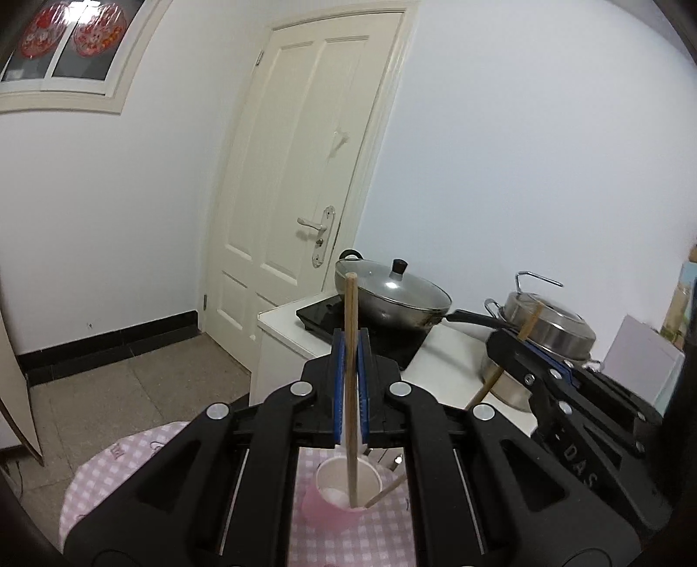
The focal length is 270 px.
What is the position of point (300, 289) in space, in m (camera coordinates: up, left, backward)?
(-0.088, 0.219, -1.158)

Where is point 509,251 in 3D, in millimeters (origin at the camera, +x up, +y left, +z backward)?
(57, -509, -756)

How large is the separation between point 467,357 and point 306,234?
77.4 cm

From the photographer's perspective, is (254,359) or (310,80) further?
(310,80)

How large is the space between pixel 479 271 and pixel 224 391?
51.74 inches

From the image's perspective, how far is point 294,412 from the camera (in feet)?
0.222

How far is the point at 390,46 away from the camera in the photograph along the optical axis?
0.824 m

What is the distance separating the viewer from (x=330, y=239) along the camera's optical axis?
3.437ft

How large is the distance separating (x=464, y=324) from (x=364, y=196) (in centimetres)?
58.0

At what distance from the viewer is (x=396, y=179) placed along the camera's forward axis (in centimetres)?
90.7

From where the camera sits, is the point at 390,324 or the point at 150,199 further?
the point at 150,199

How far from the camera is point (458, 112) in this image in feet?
2.518

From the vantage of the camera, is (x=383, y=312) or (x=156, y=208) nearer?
(x=383, y=312)

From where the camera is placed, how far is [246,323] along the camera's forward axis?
1.371 meters

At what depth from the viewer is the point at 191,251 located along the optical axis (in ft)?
4.709

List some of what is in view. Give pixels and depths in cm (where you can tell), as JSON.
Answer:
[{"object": "white door", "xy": [296, 175], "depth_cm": 110.1}, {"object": "pink cup", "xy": [341, 492], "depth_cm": 27.9}, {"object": "wooden chopstick", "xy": [351, 332]}, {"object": "pink checked tablecloth", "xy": [131, 462]}]

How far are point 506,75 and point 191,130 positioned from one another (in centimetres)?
148.4

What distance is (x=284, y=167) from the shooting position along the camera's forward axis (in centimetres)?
113.2
